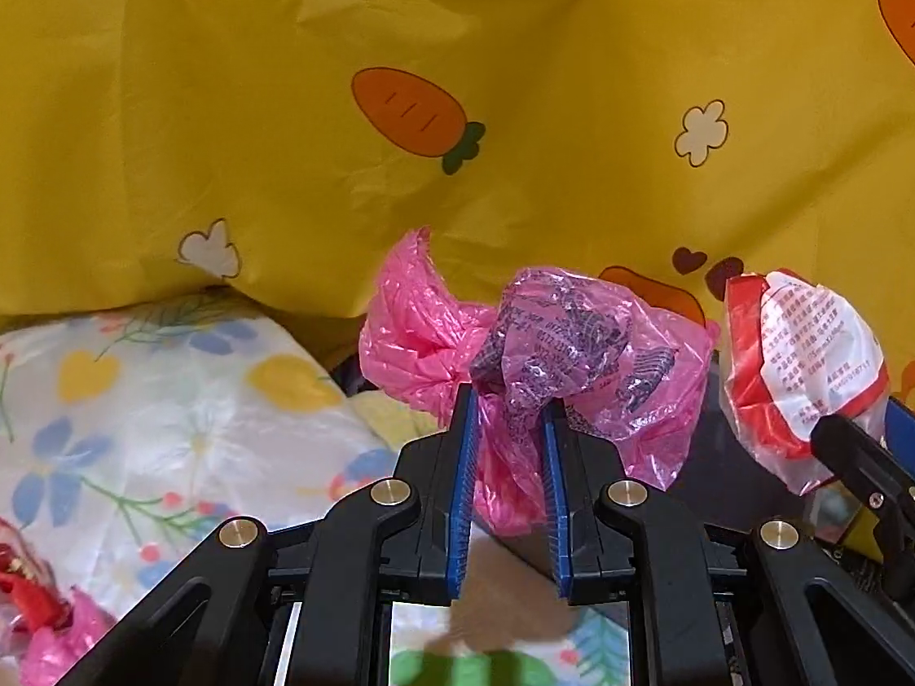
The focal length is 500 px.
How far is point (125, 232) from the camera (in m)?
0.300
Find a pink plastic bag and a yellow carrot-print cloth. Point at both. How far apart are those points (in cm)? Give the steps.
Pink plastic bag: pixel (626, 363), depth: about 12.9 cm
Yellow carrot-print cloth: pixel (670, 25), depth: about 46.0 cm
Offset in the image plane: about 32.5 cm
Depth offset = 46.0 - 12.9 = 33.1 cm
Total distance = sqrt(offset in the image plane^2 + depth offset^2) = sqrt(32.5^2 + 33.1^2) = 46.4 cm
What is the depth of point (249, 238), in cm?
39.3
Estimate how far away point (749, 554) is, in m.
0.063
